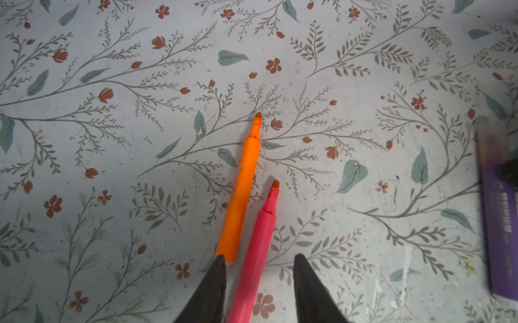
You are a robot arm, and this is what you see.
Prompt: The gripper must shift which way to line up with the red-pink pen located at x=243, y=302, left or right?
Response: left

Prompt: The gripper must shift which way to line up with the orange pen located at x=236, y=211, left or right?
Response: left

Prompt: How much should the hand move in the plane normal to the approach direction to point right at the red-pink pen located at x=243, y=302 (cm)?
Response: 1.0 left / 5.4 down

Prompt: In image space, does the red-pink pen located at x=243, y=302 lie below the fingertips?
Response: yes

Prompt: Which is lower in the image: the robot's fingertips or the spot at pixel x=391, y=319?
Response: the spot at pixel x=391, y=319

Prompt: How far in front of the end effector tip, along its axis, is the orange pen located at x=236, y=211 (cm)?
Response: 4.9

